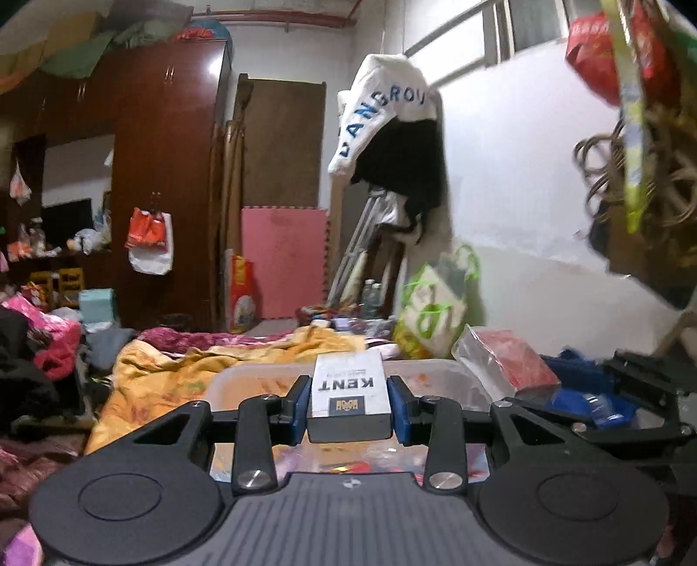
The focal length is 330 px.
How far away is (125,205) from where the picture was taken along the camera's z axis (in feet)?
5.996

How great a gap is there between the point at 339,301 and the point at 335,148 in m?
1.539

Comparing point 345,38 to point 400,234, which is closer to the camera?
point 400,234

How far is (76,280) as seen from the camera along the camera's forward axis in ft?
6.018

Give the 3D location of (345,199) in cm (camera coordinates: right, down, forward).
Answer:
(-3.1, -96.3, 273.4)

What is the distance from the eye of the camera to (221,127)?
210.5 cm

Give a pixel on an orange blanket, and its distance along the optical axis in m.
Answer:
(174, 370), 0.958 m

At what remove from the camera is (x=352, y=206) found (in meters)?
2.630

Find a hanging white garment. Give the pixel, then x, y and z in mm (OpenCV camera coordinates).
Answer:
[384,105], at (131, -760, 1033)

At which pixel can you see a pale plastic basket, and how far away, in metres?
(244, 383), 0.302 metres

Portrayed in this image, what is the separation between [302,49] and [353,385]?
3.212 meters

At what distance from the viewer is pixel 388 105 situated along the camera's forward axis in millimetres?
1050

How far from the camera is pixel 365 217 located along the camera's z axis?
1.867m

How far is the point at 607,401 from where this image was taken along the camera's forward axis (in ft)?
1.811

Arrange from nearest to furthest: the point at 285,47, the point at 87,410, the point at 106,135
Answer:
the point at 87,410 < the point at 106,135 < the point at 285,47

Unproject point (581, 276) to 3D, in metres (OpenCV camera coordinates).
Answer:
(0.586, -0.082, 0.662)

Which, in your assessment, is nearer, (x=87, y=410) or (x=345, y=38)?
(x=87, y=410)

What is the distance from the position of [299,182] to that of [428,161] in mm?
1696

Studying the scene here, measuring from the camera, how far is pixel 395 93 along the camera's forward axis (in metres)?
1.103

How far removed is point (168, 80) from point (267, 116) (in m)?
0.961
